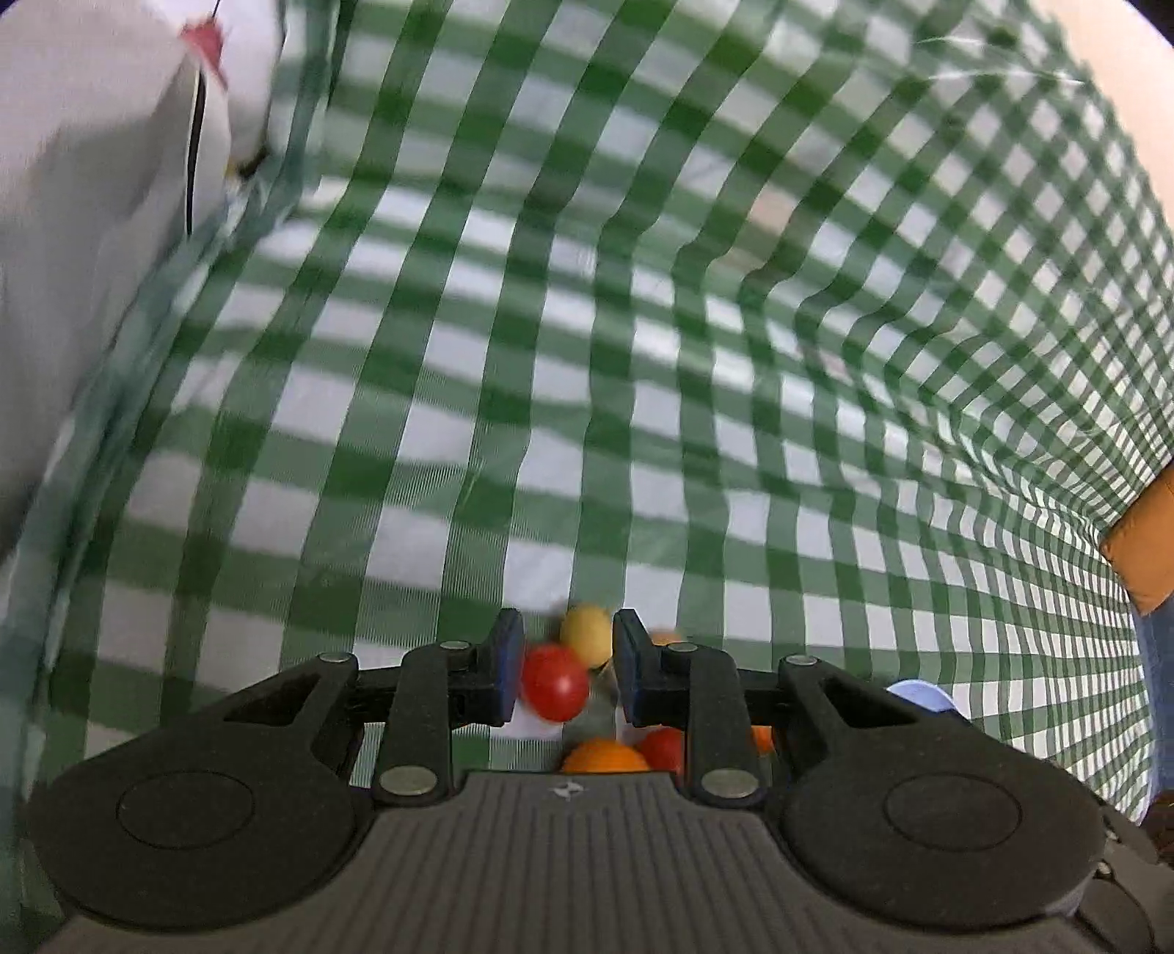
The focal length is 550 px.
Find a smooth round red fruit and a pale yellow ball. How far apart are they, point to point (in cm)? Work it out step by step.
Smooth round red fruit: at (556, 682), depth ≈ 20.7 cm
Pale yellow ball: at (587, 630), depth ≈ 22.8 cm
Difference in the image plane ≈ 2.0 cm
Depth difference = 22.8 - 20.7 = 2.1 cm
Total distance = √(difference in the image plane² + depth difference²) = √(2.0² + 2.1²) = 2.9 cm
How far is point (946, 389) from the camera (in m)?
0.48
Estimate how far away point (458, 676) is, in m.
0.10
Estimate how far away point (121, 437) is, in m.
0.18
